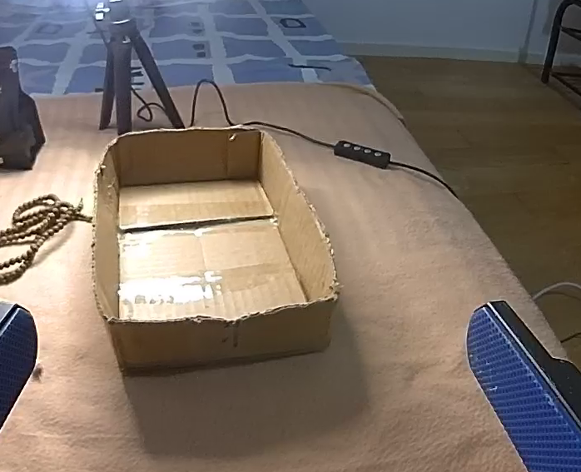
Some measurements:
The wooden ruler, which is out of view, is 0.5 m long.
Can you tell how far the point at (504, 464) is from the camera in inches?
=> Roughly 12.4 inches.
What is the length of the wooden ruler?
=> The wooden ruler is 0.5 m long.
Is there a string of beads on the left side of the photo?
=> Yes, a string of beads lies on the left side.
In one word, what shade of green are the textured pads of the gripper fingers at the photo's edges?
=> Blue
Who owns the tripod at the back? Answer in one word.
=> Unknown
